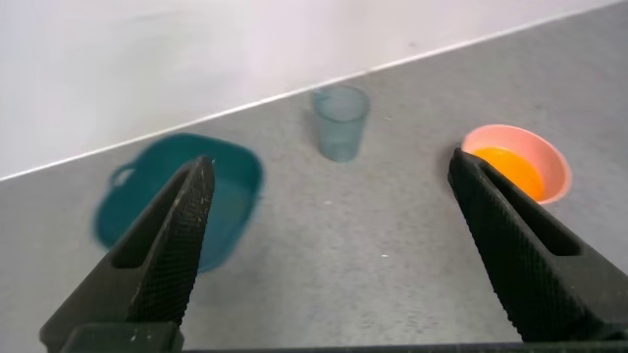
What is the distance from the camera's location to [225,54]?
0.560m

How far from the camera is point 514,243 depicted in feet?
0.270

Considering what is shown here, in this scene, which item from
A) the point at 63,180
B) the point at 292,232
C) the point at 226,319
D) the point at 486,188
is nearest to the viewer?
the point at 486,188

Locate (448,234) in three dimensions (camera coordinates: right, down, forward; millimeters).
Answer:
(216, 91, 484)

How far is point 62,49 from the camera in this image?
0.457m

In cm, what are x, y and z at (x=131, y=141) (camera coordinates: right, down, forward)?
(-34.5, -6.6, 61.9)

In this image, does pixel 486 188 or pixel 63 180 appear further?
pixel 63 180

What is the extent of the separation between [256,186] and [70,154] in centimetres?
38.3

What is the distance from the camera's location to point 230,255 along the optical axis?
1.558 ft

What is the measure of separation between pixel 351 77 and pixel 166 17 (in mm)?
384

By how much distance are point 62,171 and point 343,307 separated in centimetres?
55.6

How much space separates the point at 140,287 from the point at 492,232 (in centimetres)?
9.4

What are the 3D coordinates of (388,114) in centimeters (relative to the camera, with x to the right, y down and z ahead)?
(16.1, -12.2, 63.4)

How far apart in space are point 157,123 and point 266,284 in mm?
386

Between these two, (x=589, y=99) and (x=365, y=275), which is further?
(x=589, y=99)

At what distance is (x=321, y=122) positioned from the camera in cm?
50.5

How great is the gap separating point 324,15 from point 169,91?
31.5 centimetres

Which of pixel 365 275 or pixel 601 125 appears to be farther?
pixel 601 125

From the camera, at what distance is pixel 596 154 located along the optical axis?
1.852 ft

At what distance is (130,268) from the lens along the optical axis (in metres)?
0.075

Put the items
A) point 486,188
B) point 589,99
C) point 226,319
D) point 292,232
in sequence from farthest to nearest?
point 589,99 → point 292,232 → point 226,319 → point 486,188

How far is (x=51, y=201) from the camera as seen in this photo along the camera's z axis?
543mm

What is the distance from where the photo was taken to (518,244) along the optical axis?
0.266 feet
